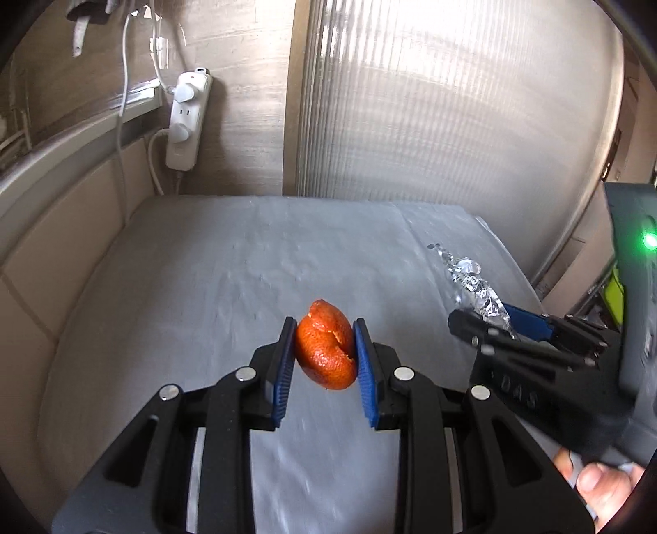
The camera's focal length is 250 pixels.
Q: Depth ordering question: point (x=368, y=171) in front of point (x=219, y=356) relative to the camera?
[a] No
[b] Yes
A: a
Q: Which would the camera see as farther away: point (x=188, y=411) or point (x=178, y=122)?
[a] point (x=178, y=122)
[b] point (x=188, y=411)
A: a
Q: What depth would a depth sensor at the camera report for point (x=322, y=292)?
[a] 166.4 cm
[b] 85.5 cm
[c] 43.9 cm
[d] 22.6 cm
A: d
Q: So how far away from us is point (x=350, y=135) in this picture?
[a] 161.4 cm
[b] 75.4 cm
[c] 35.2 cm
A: c
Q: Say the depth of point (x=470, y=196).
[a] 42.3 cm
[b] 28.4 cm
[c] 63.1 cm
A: a
